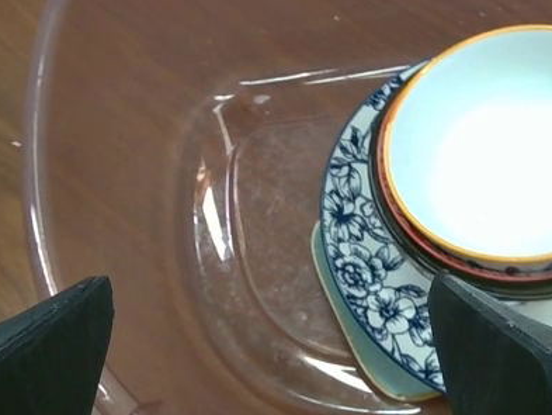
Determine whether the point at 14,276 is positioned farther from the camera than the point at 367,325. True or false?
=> True
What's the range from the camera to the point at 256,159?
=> 16.5 in
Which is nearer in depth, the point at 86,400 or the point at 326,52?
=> The point at 86,400
